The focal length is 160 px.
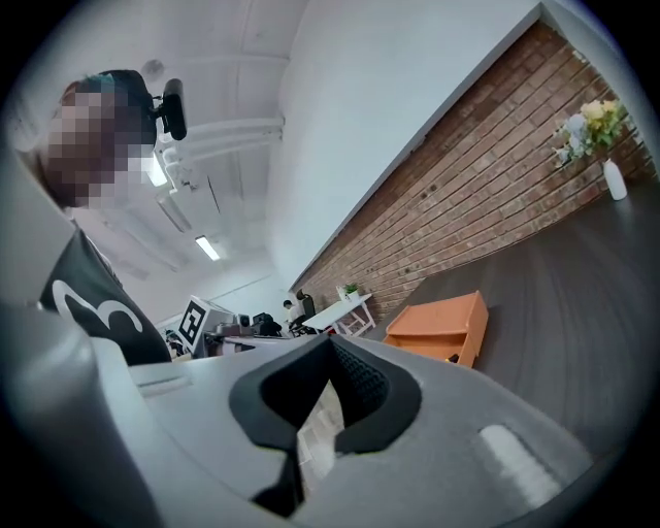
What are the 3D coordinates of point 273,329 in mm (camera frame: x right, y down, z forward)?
(-1230, 1453, 3077)

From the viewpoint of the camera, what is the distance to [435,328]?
0.968 feet

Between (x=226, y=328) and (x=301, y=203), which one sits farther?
(x=301, y=203)

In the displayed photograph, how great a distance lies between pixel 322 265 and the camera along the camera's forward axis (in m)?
2.095

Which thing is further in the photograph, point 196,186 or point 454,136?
point 196,186

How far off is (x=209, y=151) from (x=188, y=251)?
3.138 meters

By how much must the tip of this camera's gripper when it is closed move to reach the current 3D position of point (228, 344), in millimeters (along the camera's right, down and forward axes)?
(-121, 51, 54)

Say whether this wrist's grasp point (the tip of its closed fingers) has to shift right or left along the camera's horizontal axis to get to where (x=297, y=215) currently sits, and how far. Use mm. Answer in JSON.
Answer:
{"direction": "left", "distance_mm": 408}

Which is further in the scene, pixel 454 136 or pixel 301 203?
pixel 301 203

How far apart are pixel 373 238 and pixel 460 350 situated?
98.9cm

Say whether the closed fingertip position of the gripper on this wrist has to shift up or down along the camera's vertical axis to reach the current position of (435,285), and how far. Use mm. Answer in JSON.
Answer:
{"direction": "down", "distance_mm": 65}

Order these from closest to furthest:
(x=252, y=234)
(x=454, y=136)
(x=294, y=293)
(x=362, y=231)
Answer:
1. (x=454, y=136)
2. (x=362, y=231)
3. (x=252, y=234)
4. (x=294, y=293)

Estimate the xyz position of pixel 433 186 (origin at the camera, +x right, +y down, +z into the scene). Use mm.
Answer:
(524, -387, 671)

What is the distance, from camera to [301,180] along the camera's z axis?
1.476 meters

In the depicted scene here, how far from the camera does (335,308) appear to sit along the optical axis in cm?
166.2

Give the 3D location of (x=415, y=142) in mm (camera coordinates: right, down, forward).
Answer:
(402, -571, 589)

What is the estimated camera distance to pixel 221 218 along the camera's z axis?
8.424 ft

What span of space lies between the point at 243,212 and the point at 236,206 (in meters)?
0.255

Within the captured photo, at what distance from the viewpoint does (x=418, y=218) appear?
81.3 centimetres

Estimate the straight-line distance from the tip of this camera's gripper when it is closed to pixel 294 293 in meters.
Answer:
4.201

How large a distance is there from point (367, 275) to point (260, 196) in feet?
7.960

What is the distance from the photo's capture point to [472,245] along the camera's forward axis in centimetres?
61.3

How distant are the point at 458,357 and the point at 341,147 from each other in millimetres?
1169

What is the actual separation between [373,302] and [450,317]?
1.197 m

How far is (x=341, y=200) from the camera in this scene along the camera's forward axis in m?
1.116

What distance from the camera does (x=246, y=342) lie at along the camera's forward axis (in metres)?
0.160

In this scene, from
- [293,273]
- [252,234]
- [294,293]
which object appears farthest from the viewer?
[294,293]
